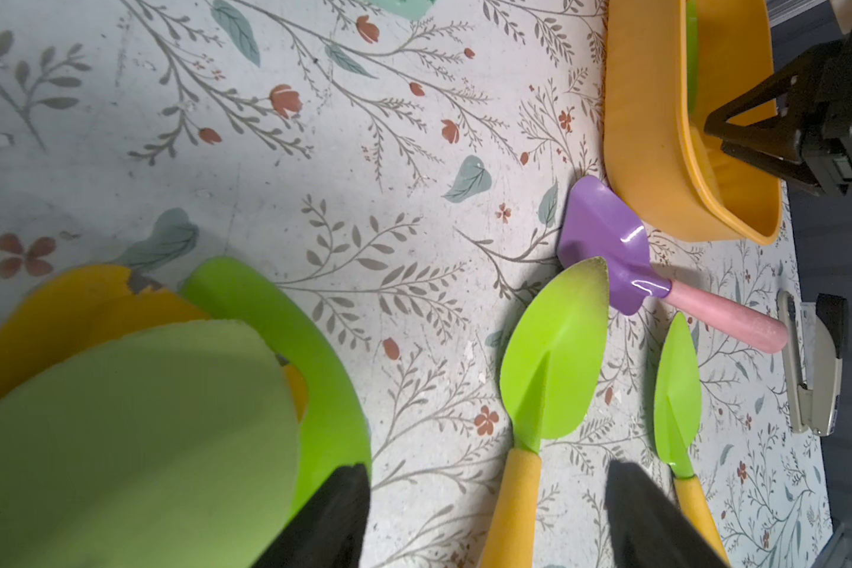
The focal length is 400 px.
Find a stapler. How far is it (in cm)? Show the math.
Pixel: (816, 348)
Opposite edges: (805, 430), (812, 303)
Size in the image = √((812 - 805)² + (430 - 303)²) = 127 px
True size ≈ 13.5 cm
Depth = focal length · true size / size in the image = 400 · 13.5 / 127 = 42.5 cm
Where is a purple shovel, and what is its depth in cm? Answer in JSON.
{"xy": [603, 227], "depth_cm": 26.5}
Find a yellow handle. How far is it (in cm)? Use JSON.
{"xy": [516, 552], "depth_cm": 16.9}
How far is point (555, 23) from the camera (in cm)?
26.5
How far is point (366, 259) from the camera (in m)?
0.166
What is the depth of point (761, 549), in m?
0.371
